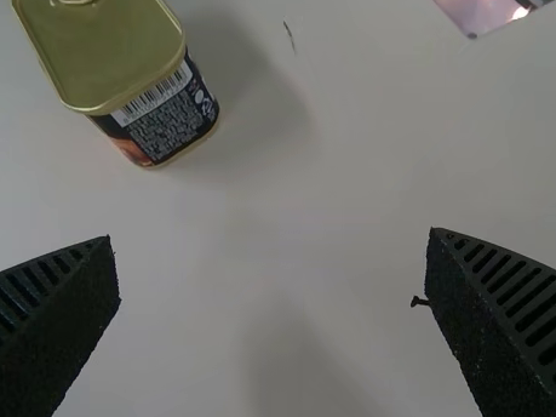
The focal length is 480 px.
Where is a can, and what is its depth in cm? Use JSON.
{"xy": [102, 36], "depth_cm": 19.9}
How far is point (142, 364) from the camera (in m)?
0.19
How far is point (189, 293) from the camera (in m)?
0.20
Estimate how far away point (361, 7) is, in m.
0.24
